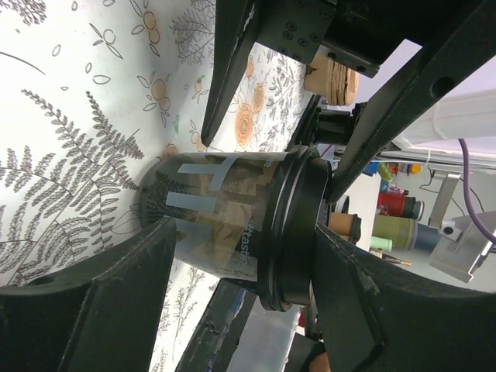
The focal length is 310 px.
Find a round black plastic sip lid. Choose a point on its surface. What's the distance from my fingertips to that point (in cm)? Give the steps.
Where the fingertips would meet: at (239, 225), depth ≈ 14.9 cm
Round black plastic sip lid: at (302, 177), depth ≈ 14.0 cm
Ahead = object depth - fingertip depth = 14.0 - 14.9 = -0.9 cm
Right of the fingertips ≈ 2.9 cm
Down from the fingertips ≈ -2.3 cm
Straight-line distance = sqrt(ahead^2 + right^2 + down^2) = sqrt((-0.9)^2 + 2.9^2 + (-2.3)^2) = 3.8 cm
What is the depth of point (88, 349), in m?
0.068
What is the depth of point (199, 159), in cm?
17.5
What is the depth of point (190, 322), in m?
0.264
